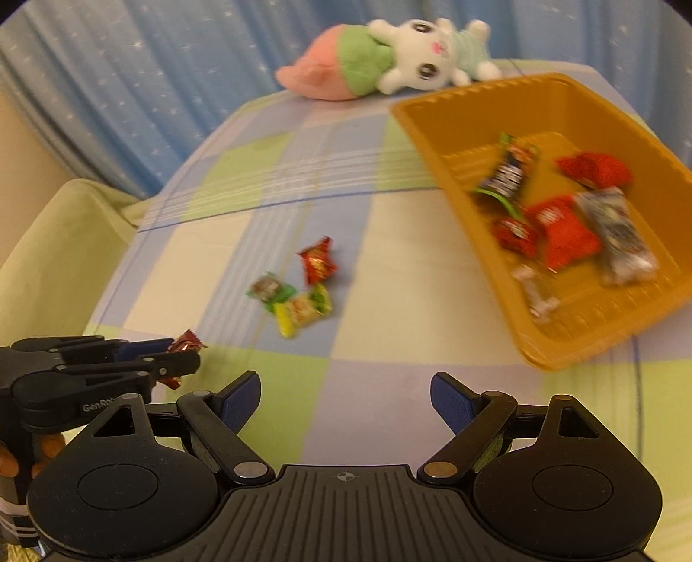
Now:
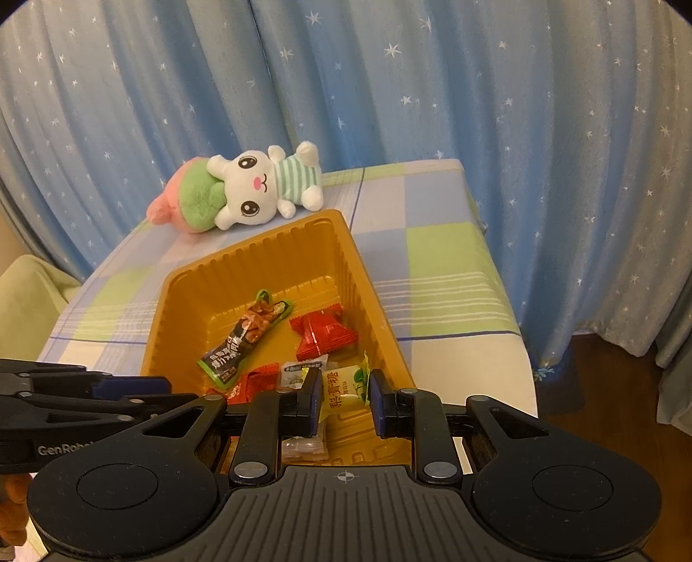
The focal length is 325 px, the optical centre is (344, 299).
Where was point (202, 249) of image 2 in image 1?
[366, 110]
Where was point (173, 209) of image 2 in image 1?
[329, 67]
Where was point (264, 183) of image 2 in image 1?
[443, 48]
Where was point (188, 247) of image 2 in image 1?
[340, 111]
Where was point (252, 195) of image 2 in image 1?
[432, 58]
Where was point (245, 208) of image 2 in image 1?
[422, 70]
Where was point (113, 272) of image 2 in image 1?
[224, 149]
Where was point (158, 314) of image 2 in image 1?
[415, 134]
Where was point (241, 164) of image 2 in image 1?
[416, 28]
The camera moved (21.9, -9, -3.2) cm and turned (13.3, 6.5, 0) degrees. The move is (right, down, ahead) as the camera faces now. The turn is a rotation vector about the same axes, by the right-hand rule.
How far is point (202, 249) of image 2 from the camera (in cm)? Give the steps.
In image 1: (366, 110)
Lens distortion: too large to triangulate
Depth by eye ≈ 50.6 cm
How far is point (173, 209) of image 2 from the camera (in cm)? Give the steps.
In image 1: (329, 67)
Lens distortion: too large to triangulate
Depth by eye ≈ 47.8 cm
